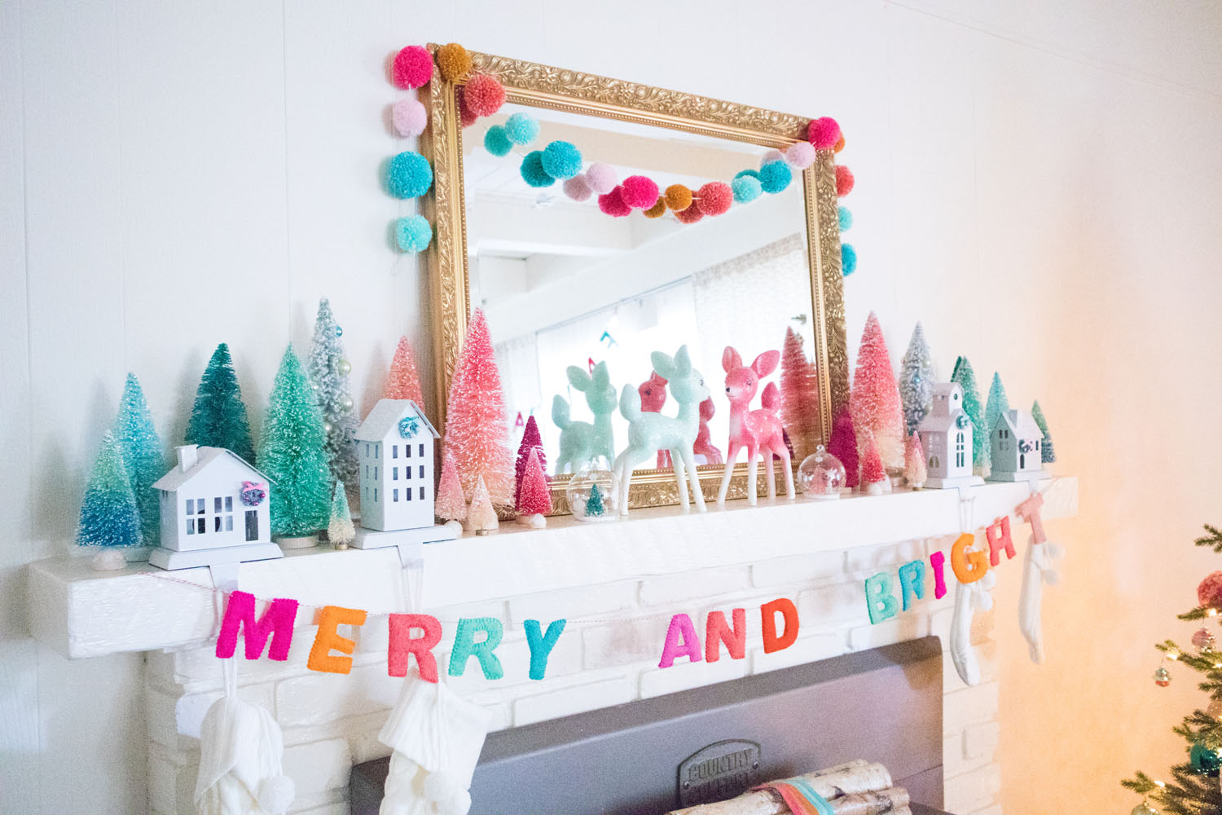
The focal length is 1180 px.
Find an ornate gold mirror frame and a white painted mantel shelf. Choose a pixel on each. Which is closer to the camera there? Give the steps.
Ornate gold mirror frame: at (648, 114), depth ≈ 204.2 cm
White painted mantel shelf: at (491, 566), depth ≈ 169.4 cm
Depths: 169.4 < 204.2
Answer: white painted mantel shelf
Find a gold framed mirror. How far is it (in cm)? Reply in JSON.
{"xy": [626, 143], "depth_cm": 202.2}
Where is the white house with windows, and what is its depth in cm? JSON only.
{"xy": [396, 467], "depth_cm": 164.2}
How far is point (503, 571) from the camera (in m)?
1.70
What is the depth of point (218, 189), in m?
1.71
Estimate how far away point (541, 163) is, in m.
1.92
